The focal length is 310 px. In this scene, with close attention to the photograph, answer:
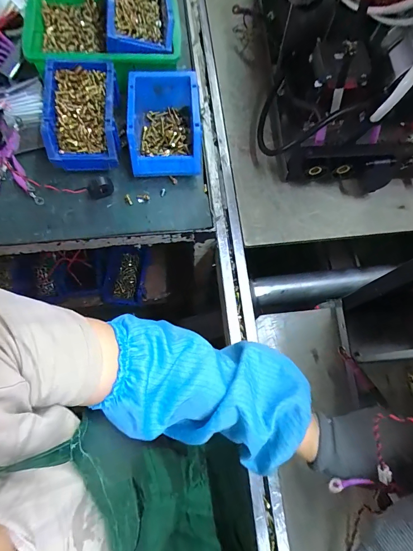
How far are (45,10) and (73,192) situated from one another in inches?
13.88

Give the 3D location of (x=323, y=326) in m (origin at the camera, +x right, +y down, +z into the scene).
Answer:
(0.177, 0.076, 0.471)

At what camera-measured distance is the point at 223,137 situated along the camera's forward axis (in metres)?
0.573

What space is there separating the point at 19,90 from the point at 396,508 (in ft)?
2.409

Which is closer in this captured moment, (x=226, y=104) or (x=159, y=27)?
(x=159, y=27)

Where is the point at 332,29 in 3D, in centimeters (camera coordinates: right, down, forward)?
(20.3, -39.6, 50.3)

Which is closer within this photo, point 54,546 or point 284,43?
point 54,546

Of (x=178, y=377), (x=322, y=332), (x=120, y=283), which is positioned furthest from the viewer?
(x=120, y=283)

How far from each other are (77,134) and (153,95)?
0.464ft

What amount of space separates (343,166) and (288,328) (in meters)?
0.270

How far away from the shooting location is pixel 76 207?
49.5 centimetres

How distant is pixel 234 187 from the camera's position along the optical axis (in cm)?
54.5

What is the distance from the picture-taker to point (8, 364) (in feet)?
0.642

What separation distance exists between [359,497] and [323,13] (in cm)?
68.2

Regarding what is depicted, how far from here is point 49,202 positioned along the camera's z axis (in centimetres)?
49.3

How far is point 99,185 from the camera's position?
479mm

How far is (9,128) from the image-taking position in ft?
1.695

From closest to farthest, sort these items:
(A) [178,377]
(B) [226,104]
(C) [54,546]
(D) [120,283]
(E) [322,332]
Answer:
(C) [54,546] → (A) [178,377] → (E) [322,332] → (B) [226,104] → (D) [120,283]

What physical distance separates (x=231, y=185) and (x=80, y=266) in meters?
0.491

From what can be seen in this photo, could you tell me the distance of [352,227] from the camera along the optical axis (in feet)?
1.704

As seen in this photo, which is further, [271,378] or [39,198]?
[39,198]

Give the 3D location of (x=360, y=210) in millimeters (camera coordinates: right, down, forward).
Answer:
(262, -110, 532)

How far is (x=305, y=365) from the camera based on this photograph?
461mm
